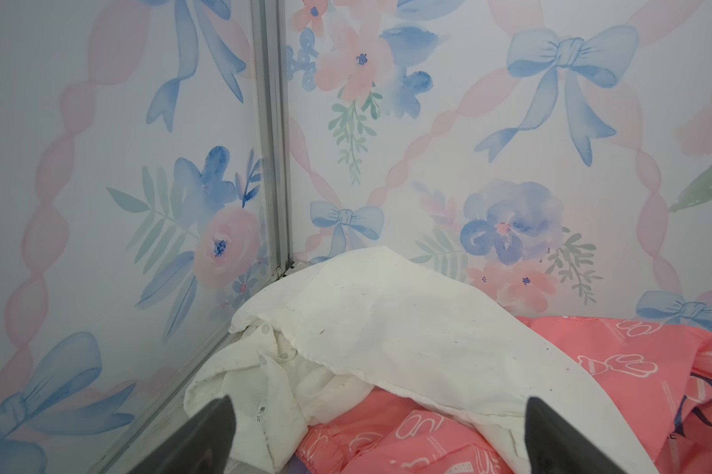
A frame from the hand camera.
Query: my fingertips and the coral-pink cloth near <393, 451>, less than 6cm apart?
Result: no
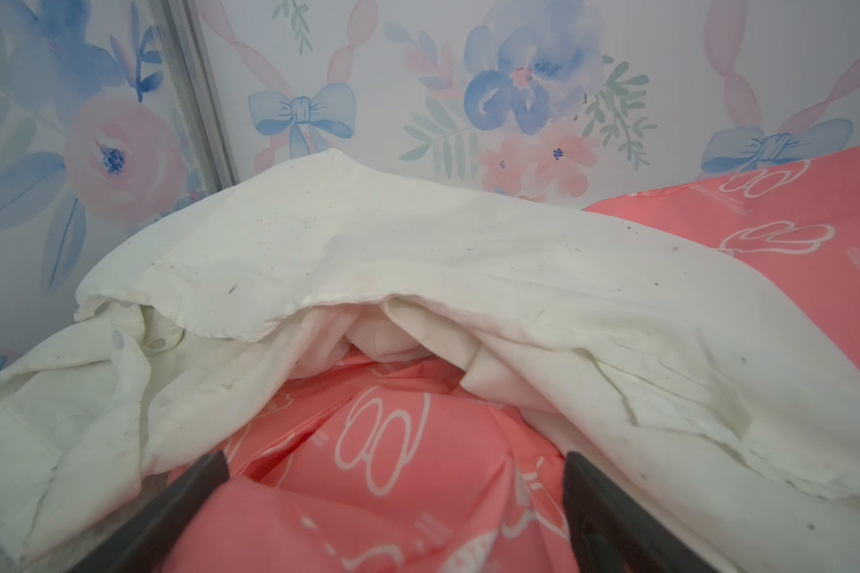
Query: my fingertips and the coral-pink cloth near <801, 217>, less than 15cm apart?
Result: no
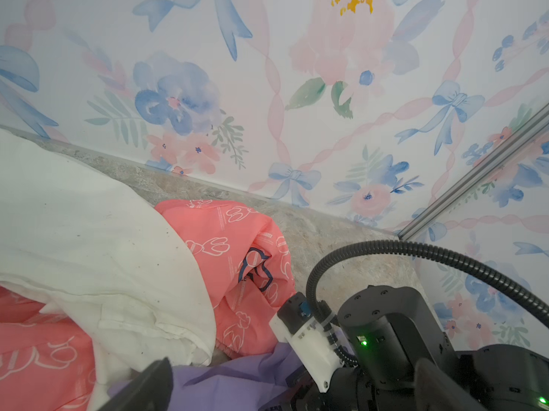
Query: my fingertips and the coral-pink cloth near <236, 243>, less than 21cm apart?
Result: no
